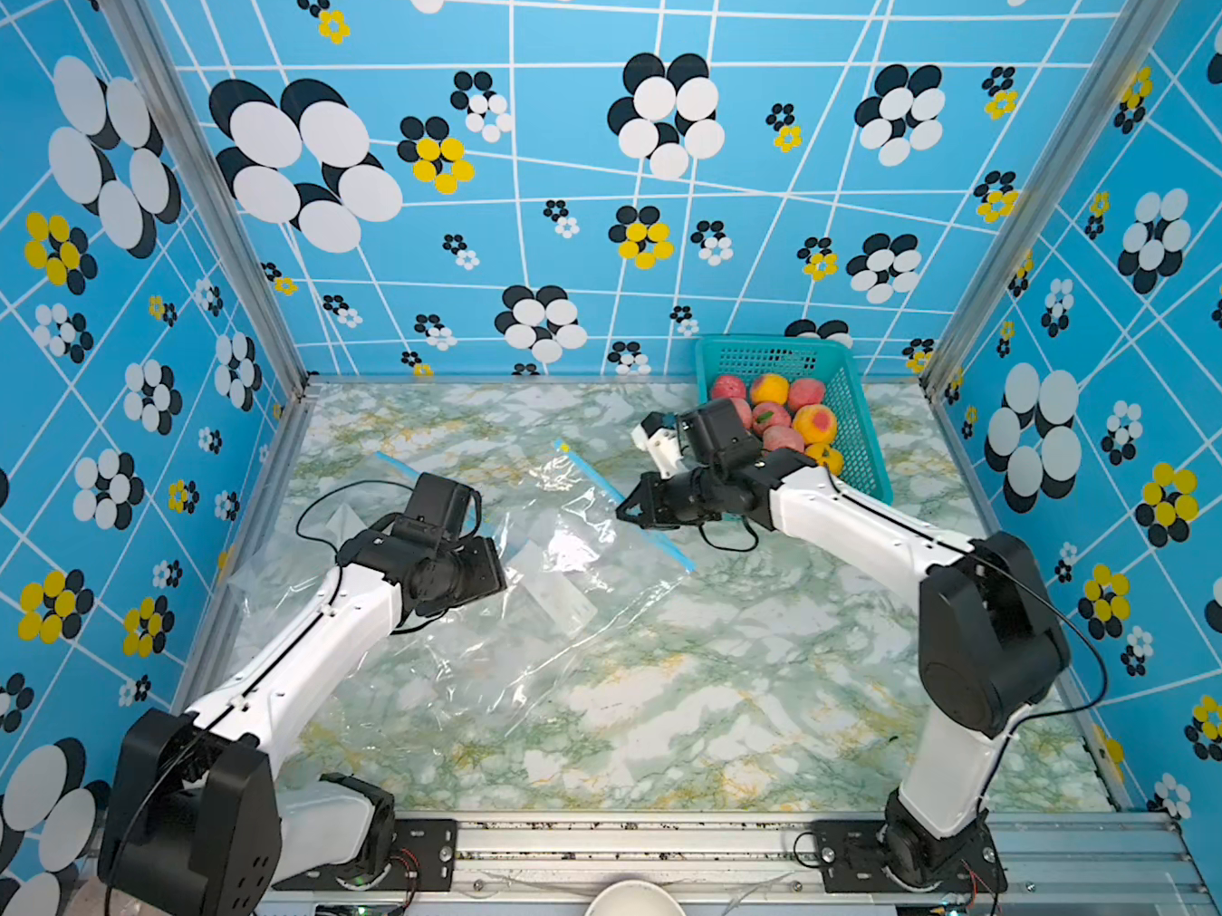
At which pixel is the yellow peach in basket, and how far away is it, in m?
(772, 388), 1.143 m
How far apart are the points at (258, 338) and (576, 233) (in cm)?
57.5
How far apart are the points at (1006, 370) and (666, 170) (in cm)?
63.2
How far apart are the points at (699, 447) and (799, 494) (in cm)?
14.8
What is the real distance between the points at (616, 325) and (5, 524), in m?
0.876
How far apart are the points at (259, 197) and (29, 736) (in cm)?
73.6
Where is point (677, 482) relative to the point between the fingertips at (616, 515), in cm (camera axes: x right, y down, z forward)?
6.6, -5.1, -9.6
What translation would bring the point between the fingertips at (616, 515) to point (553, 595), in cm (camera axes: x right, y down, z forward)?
-8.4, 10.9, 1.1
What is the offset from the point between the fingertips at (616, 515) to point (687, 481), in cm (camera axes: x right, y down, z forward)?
7.7, -5.3, -10.7
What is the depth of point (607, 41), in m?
0.840
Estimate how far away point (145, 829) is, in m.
0.414
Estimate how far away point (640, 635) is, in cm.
92.5
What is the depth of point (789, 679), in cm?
88.4
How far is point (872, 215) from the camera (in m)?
1.013
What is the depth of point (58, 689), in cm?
70.4
